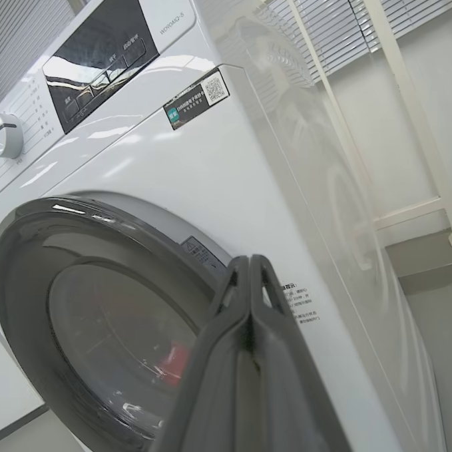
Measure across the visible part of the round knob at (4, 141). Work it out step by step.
Real span: about 5.1 cm
Opposite edges: (4, 113), (4, 158)
Span in the image = 158 - 113 = 45 px
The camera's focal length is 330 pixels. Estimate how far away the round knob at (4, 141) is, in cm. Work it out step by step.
Depth = focal length * real span / span in the image = 330 * 5.1 / 45 = 37.4 cm
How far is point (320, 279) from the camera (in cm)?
26.1
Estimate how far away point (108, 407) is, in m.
0.512
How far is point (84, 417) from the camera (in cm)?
49.8
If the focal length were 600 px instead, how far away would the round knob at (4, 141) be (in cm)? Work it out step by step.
Depth = focal length * real span / span in the image = 600 * 5.1 / 45 = 68.0 cm
